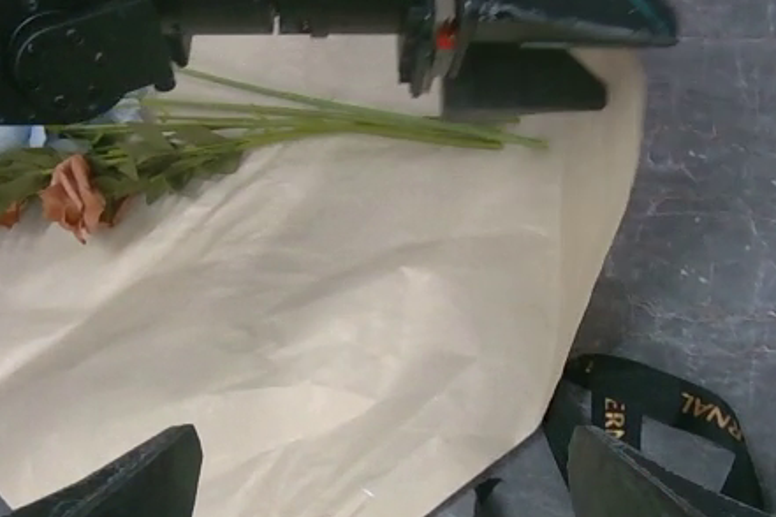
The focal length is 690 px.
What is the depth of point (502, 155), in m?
0.431
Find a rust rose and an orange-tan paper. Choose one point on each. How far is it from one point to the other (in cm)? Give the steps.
Rust rose: pixel (71, 199), depth ≈ 45.9 cm
Orange-tan paper: pixel (356, 308), depth ≈ 42.4 cm
Gap across the image ≈ 20.7 cm
Depth gap = 45.9 - 42.4 = 3.5 cm
Distance = √(gap across the image² + depth gap²) = √(20.7² + 3.5²) = 21.0 cm
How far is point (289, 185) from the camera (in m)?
0.469
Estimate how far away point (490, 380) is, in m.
0.378
